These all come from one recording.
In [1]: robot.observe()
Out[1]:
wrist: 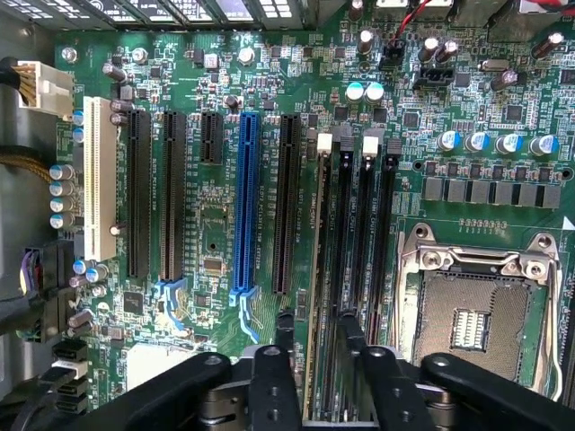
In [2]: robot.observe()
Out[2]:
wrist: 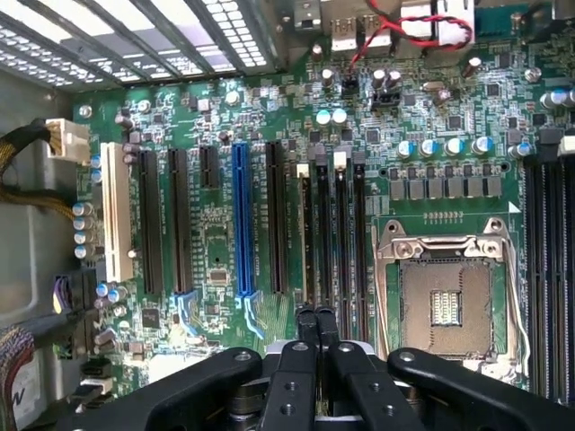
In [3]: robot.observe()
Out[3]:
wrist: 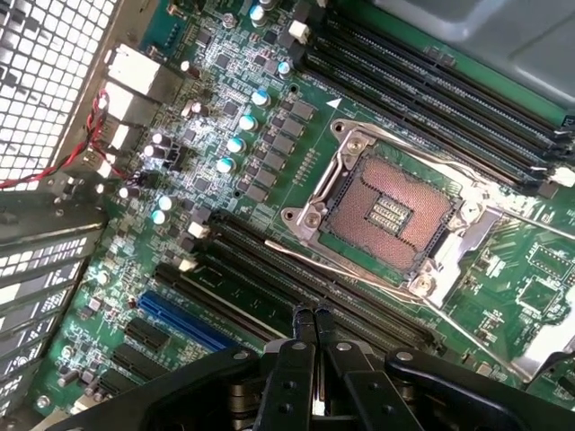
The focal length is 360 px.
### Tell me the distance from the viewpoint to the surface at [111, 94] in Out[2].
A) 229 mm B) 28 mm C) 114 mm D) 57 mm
A

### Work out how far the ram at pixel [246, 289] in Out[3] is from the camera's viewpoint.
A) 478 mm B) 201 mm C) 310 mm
B

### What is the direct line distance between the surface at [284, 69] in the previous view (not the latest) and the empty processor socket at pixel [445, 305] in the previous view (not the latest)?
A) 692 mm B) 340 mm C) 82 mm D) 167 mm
D

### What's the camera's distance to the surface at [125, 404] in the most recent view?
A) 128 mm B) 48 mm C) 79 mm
C

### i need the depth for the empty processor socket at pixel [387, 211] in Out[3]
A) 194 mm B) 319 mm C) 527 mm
A

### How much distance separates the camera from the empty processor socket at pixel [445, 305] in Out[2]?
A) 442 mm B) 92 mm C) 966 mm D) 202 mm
D

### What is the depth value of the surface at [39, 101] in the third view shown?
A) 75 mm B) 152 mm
B

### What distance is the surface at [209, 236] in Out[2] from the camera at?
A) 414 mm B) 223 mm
B

